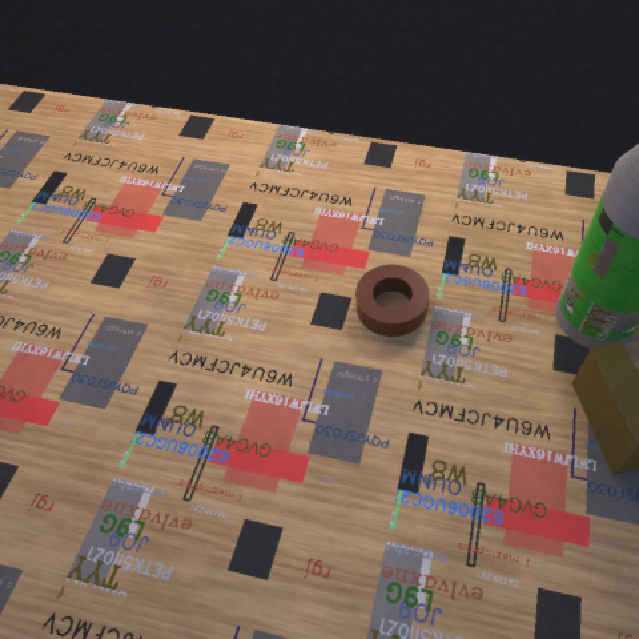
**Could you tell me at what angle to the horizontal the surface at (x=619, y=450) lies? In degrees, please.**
90 deg.

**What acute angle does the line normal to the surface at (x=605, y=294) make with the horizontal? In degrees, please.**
0 deg.

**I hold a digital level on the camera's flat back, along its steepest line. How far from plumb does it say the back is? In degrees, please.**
55 deg.

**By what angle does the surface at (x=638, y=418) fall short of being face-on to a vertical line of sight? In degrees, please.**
0 deg.

